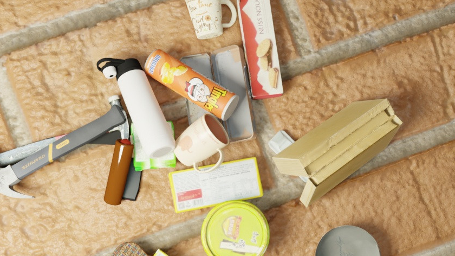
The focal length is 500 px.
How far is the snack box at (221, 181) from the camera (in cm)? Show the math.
Edge pixels: (171, 193), (260, 175)
Real size parallel to the image plane: about 20.2 cm
Apparent size = sqrt((260 - 171)^2 + (193 - 175)^2) = 91 px
Distance from the camera = focal length * real size / apparent size = 500 * 20.2 / 91 = 111.0 cm
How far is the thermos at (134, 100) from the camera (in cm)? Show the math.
Edge pixels: (110, 58), (167, 155)
Real size parallel to the image plane: about 24.0 cm
Apparent size = sqrt((167 - 110)^2 + (155 - 58)^2) = 113 px
Distance from the camera = focal length * real size / apparent size = 500 * 24.0 / 113 = 106.2 cm
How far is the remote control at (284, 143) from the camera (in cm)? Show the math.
Edge pixels: (269, 140), (308, 180)
Real size parallel to the image plane: about 12.9 cm
Apparent size = sqrt((308 - 269)^2 + (180 - 140)^2) = 56 px
Distance from the camera = focal length * real size / apparent size = 500 * 12.9 / 56 = 115.2 cm
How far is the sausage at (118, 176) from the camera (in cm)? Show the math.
Edge pixels: (126, 139), (112, 205)
Real size parallel to the image plane: about 14.6 cm
Apparent size = sqrt((126 - 112)^2 + (205 - 139)^2) = 67 px
Distance from the camera = focal length * real size / apparent size = 500 * 14.6 / 67 = 109.0 cm
